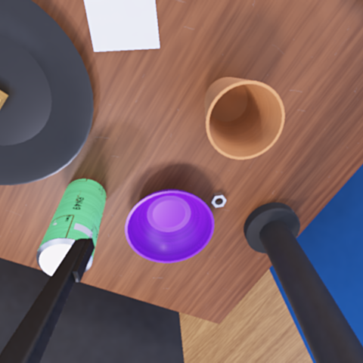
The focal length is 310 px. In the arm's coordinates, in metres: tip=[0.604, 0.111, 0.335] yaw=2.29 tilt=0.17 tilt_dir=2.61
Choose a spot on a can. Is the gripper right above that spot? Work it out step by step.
Can: pixel (72, 222)
Spot straight below the gripper: (174, 80)
Offset right in the picture ≈ -0.124 m
Offset up in the picture ≈ -0.120 m
Picture right, in the arm's axes = (cos(yaw), sin(yaw)) = (cos(2.29), sin(2.29)) = (-0.659, 0.752)
Picture up, in the arm's axes = (-sin(yaw), cos(yaw)) = (-0.752, -0.659)
Move = offset right · picture right + offset up · picture up = -0.124 · (-0.659, 0.752) + (-0.120) · (-0.752, -0.659) = (0.172, -0.014) m
Goal = tip + move = (0.604, 0.111) + (0.172, -0.014) = (0.776, 0.097) m
Distance to move = √(0.172² + (-0.014)²) = 0.173 m
Lined up (within 0.02 m)? 0.173 ≥ 0.02, so no
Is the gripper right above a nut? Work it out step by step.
Nut: pixel (216, 197)
Spot straight below the gripper: (174, 80)
Offset right in the picture ≈ 0.048 m
Offset up in the picture ≈ -0.167 m
Picture right, in the arm's axes = (cos(yaw), sin(yaw)) = (cos(2.29), sin(2.29)) = (-0.659, 0.752)
Picture up, in the arm's axes = (-sin(yaw), cos(yaw)) = (-0.752, -0.659)
Move = offset right · picture right + offset up · picture up = 0.048 · (-0.659, 0.752) + (-0.167) · (-0.752, -0.659) = (0.094, 0.146) m
Goal = tip + move = (0.604, 0.111) + (0.094, 0.146) = (0.698, 0.257) m
Distance to move = √(0.094² + 0.146²) = 0.174 m
Lined up (within 0.02 m)? 0.174 ≥ 0.02, so no
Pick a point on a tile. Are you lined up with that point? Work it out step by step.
Tile: pixel (123, 24)
Spot straight below the gripper: (174, 80)
Offset right in the picture ≈ -0.053 m
Offset up in the picture ≈ 0.062 m
Picture right, in the arm's axes = (cos(yaw), sin(yaw)) = (cos(2.29), sin(2.29)) = (-0.659, 0.752)
Picture up, in the arm's axes = (-sin(yaw), cos(yaw)) = (-0.752, -0.659)
Move = offset right · picture right + offset up · picture up = -0.053 · (-0.659, 0.752) + 0.062 · (-0.752, -0.659) = (-0.012, -0.081) m
Goal = tip + move = (0.604, 0.111) + (-0.012, -0.081) = (0.592, 0.030) m
Distance to move = √((-0.012)² + (-0.081)²) = 0.082 m
Lined up (within 0.02 m)? 0.082 ≥ 0.02, so no
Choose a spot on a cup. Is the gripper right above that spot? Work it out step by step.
Cup: pixel (242, 117)
Spot straight below the gripper: (174, 80)
Offset right in the picture ≈ 0.084 m
Offset up in the picture ≈ -0.048 m
Picture right, in the arm's axes = (cos(yaw), sin(yaw)) = (cos(2.29), sin(2.29)) = (-0.659, 0.752)
Picture up, in the arm's axes = (-sin(yaw), cos(yaw)) = (-0.752, -0.659)
Move = offset right · picture right + offset up · picture up = 0.084 · (-0.659, 0.752) + (-0.048) · (-0.752, -0.659) = (-0.019, 0.095) m
Goal = tip + move = (0.604, 0.111) + (-0.019, 0.095) = (0.585, 0.206) m
Distance to move = √((-0.019)² + 0.095²) = 0.097 m
Lined up (within 0.02 m)? 0.097 ≥ 0.02, so no
